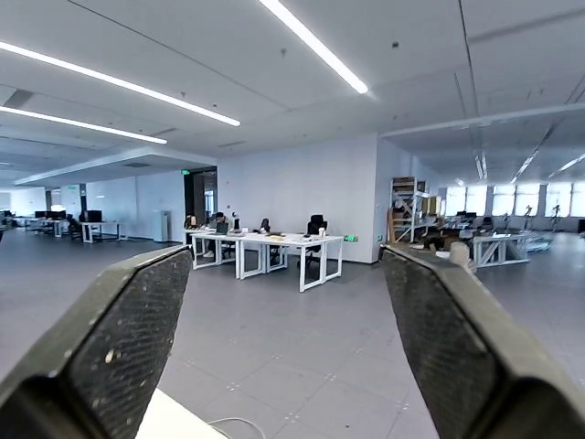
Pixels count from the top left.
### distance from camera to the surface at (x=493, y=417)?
The distance from the camera to the surface at (x=493, y=417) is 51 mm.

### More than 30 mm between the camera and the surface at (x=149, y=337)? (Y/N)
Y

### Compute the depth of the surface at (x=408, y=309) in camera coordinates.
The surface at (x=408, y=309) appears at a camera distance of 79 mm.

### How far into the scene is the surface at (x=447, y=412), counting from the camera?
The estimated depth of the surface at (x=447, y=412) from the camera is 62 mm.

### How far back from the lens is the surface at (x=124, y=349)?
The surface at (x=124, y=349) lies at roughly 62 mm from the camera.

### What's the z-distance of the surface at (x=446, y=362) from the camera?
Along the camera's viewing axis, the surface at (x=446, y=362) is 63 mm out.

